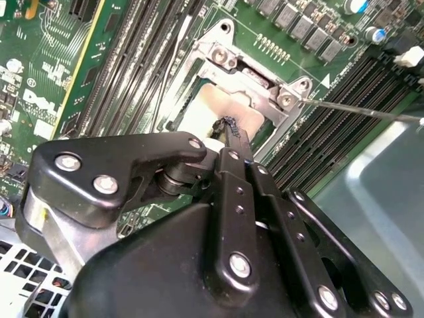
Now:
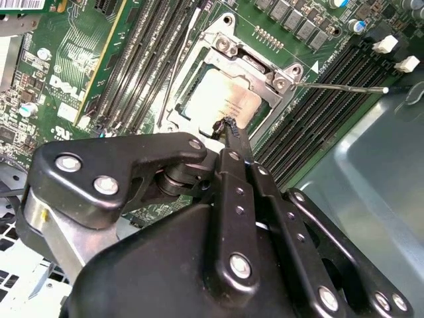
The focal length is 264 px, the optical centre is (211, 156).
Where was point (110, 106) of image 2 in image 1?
[93, 124]
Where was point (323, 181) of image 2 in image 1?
[333, 207]
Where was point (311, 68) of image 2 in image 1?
[321, 82]
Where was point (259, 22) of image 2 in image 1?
[262, 29]
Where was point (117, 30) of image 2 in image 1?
[94, 40]
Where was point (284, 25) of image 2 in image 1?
[291, 34]
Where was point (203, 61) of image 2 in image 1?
[197, 74]
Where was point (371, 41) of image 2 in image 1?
[394, 53]
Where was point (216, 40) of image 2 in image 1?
[213, 51]
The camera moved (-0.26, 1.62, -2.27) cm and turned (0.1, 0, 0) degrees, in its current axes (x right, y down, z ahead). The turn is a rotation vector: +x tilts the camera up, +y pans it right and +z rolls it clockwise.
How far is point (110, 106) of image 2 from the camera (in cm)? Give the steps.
Match in image 1: (93, 124)
Lens distortion: small
Corrected for the turn = (93, 124) rotated by (-0.1, 0, 0) degrees = (93, 124)
Shift in y = 124 - 106 = 18 px
Pixels from centre = 124 - 156 = -32 px
Depth = (focal length × move down - pixels from centre × move ahead) / shift = (264 × 1.62 - (-32) × (-2.27)) / 18 = (427.68 - 72.64) / 18 = 355.04 / 18 = 19.7 cm
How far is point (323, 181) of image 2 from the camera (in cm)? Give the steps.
Match in image 1: (333, 207)
Lens distortion: small
Corrected for the turn = (333, 207) rotated by (-0.1, 0, 0) degrees = (333, 207)
Shift in y = 207 - 181 = 26 px
Pixels from centre = 207 - 156 = 51 px
Depth = (focal length × move down - pixels from centre × move ahead) / shift = (264 × 1.62 - 51 × (-2.27)) / 26 = (427.68 - (-115.77)) / 26 = 543.45 / 26 = 20.9 cm
